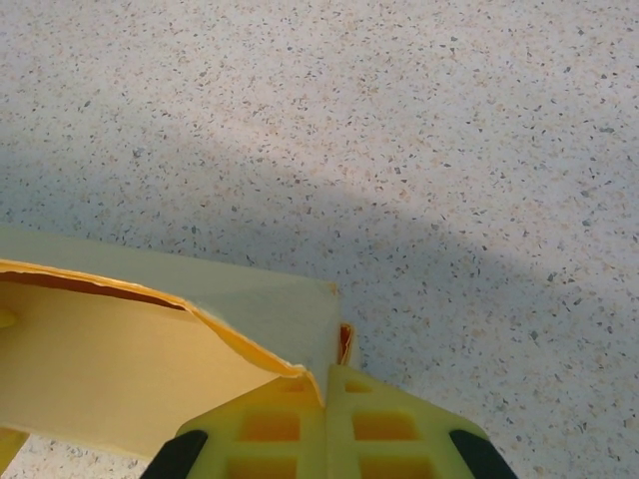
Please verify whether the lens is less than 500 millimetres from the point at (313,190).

yes

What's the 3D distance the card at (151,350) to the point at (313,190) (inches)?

About 5.7 inches apart.

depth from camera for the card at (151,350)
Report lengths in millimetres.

The camera is 105 millimetres from the card at (151,350).

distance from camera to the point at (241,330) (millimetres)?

That's 71 millimetres.

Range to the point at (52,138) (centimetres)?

It's roughly 26.8 centimetres from the lens.

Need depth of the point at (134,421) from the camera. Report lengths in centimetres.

9.9 centimetres or so.

